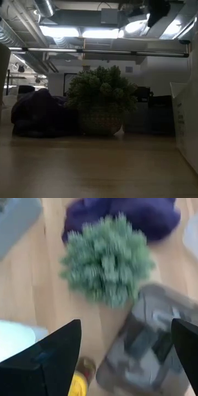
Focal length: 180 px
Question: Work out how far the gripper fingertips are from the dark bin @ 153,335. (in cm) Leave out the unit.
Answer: 19.8

